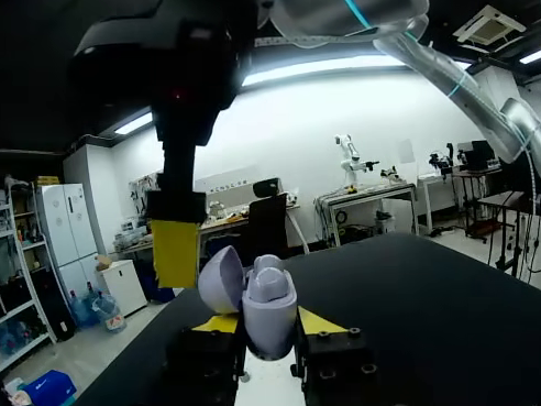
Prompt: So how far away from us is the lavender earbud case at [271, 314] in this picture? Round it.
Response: ~0.08 m

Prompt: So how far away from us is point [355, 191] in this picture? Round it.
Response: ~2.40 m

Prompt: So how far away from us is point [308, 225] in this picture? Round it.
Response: ~3.07 m

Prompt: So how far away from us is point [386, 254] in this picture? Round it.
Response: ~0.50 m

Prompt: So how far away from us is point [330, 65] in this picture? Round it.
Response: ~2.62 m

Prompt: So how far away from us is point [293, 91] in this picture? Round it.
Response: ~3.05 m

